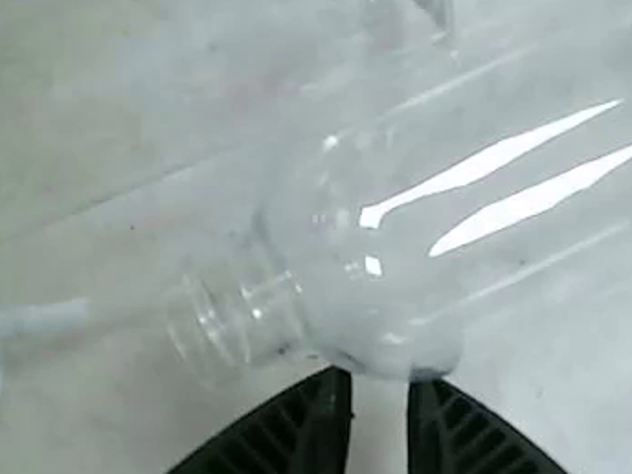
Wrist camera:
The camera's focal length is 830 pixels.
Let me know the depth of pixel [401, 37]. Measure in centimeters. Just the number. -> 15.1
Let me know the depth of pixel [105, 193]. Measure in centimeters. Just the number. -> 15.1
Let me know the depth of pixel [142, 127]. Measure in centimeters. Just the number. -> 15.2
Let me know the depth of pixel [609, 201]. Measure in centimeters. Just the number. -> 13.9
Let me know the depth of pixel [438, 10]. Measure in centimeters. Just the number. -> 15.1
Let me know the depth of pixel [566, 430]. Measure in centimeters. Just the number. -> 13.5
